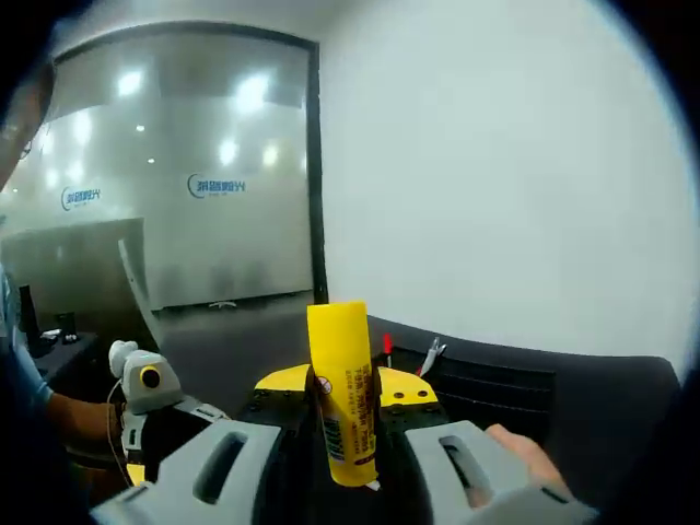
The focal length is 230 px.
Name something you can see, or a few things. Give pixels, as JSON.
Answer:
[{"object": "glass partition", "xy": [176, 186]}]

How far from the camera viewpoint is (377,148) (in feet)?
2.327

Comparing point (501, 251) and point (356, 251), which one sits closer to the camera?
point (501, 251)

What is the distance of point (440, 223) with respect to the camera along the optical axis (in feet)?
1.839

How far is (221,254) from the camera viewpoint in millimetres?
805

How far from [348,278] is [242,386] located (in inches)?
24.04

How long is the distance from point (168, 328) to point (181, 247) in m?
0.324

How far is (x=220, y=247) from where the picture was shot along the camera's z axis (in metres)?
0.803

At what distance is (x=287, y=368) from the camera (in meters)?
0.447

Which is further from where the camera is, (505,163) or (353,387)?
(505,163)

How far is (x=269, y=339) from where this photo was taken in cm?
62.0

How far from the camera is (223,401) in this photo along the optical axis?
0.298 metres

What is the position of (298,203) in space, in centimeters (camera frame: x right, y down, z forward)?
(-22.1, -26.1, 99.2)

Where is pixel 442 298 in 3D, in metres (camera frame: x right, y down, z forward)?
(0.251, 0.095, 0.572)

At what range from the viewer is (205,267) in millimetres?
768

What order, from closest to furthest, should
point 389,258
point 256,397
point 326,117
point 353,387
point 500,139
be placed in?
point 256,397, point 353,387, point 500,139, point 389,258, point 326,117

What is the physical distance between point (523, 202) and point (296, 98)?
111.8 centimetres

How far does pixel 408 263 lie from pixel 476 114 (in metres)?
0.461
